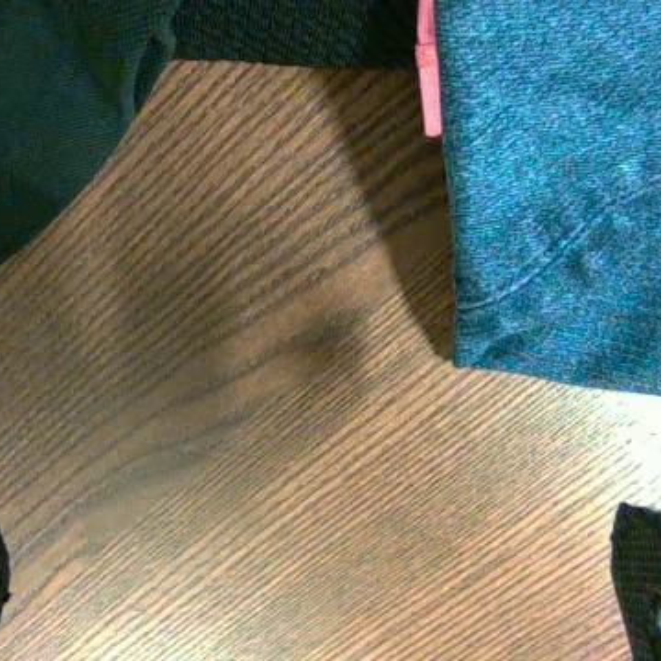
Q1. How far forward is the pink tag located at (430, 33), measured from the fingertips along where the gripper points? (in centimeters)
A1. about 5.1 cm

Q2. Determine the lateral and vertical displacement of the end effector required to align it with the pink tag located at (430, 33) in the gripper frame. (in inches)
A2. right by 1.0 in and up by 3.0 in

